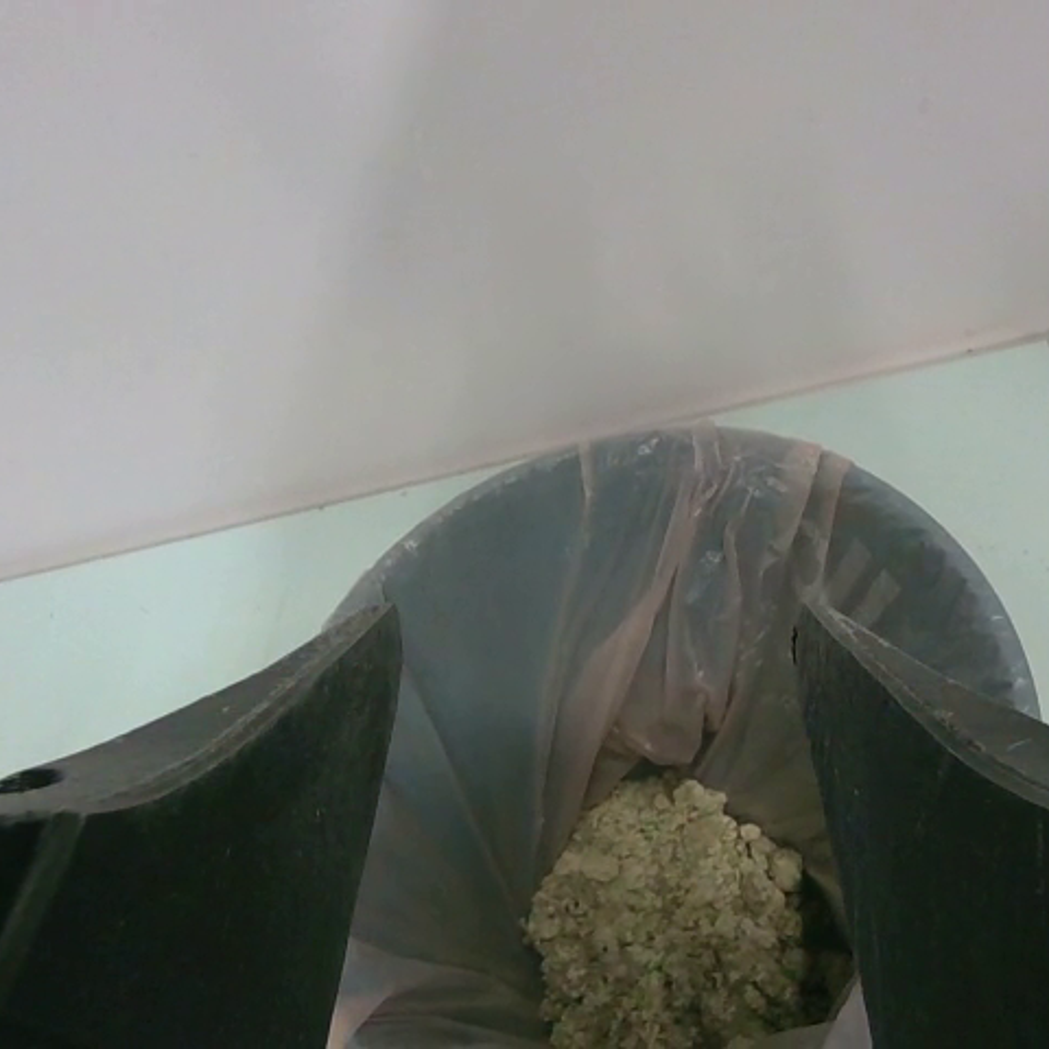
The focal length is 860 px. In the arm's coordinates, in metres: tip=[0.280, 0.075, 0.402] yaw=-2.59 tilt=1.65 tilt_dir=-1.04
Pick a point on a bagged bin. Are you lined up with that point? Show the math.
Bagged bin: pixel (599, 602)
Going straight down, the gripper lands: below the image
Offset right in the image ≈ -0.046 m
Offset up in the image ≈ 0.133 m
Image right, in the arm's axes = (cos(yaw), sin(yaw)) = (cos(-2.59), sin(-2.59)) = (-0.852, -0.524)
Image up, in the arm's axes = (-sin(yaw), cos(yaw)) = (0.524, -0.852)
Move = offset right × image right + offset up × image up = -0.046 × (-0.852, -0.524) + 0.133 × (0.524, -0.852) = (0.109, -0.089) m
Target = tip + move = (0.280, 0.075) + (0.109, -0.089) = (0.389, -0.014) m
Distance to move = √(0.109² + (-0.089)²) = 0.141 m
Lined up (within 0.02 m)? 0.141 ≥ 0.02, so no
